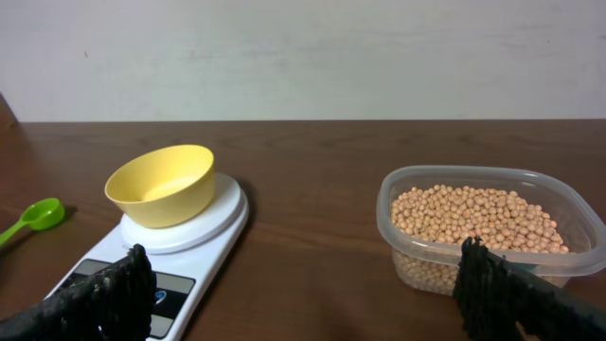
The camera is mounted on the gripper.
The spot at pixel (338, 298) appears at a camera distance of 27.3 cm.
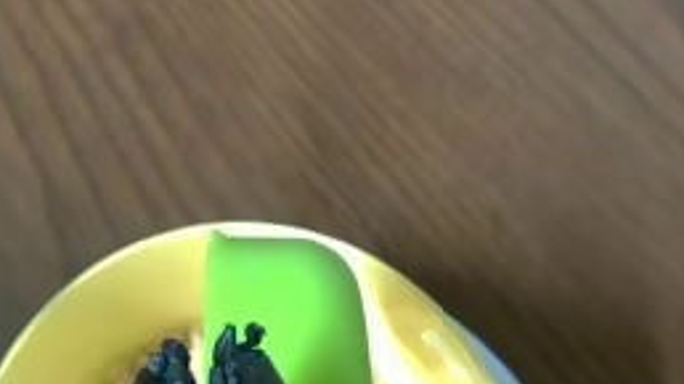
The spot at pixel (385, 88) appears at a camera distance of 31.3 cm.
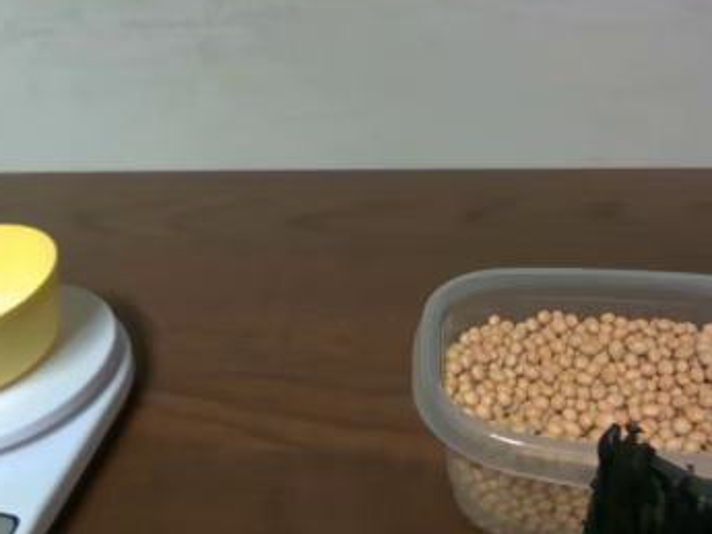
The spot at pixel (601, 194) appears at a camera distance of 53.9 cm.
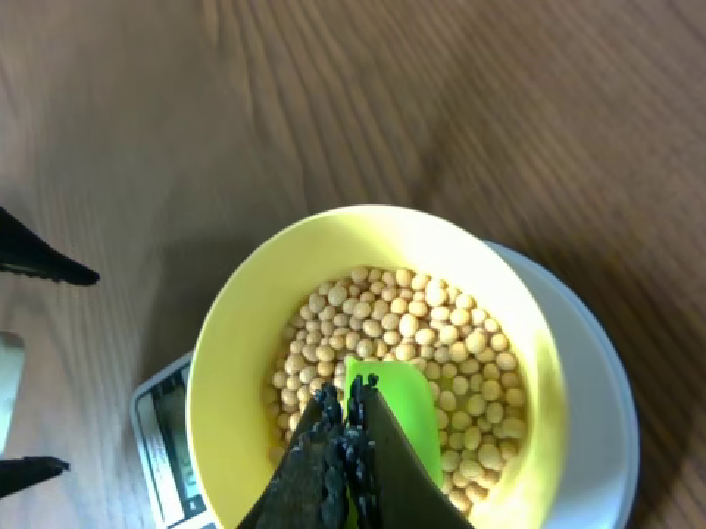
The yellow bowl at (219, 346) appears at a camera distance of 16.9 cm.
